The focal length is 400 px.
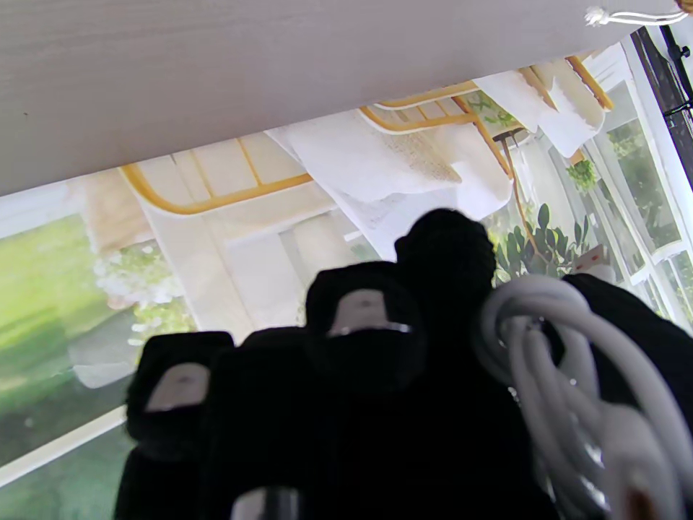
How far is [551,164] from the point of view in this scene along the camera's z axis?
0.704 meters

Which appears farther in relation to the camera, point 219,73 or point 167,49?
point 219,73

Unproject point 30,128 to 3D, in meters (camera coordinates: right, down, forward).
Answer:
(-0.206, -0.085, 0.253)

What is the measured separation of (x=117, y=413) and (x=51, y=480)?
61 millimetres

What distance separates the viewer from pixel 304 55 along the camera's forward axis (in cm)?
31.5

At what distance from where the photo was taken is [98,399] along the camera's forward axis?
328 mm

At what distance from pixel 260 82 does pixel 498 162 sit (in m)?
0.422

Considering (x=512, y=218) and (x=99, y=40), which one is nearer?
(x=99, y=40)

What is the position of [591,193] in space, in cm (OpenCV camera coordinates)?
(46.9, -12.7, 75.2)

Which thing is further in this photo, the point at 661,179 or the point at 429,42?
the point at 661,179

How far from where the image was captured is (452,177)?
0.557 meters

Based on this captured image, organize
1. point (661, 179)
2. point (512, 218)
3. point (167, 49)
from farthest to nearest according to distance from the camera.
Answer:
point (661, 179) → point (512, 218) → point (167, 49)

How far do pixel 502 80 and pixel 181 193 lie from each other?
549 mm

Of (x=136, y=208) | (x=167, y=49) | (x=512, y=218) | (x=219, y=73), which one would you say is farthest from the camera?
(x=512, y=218)

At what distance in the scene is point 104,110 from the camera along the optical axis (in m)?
0.268

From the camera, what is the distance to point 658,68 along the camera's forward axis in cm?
106.9

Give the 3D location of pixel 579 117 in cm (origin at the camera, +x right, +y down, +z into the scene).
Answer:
(45.8, -28.1, 77.0)

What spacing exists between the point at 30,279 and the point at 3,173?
0.090m

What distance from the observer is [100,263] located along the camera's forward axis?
0.352 metres

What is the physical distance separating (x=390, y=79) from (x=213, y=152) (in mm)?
216

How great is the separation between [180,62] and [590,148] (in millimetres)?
800

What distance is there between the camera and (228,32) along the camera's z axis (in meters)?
0.245

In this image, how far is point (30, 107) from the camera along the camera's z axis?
9.16 inches
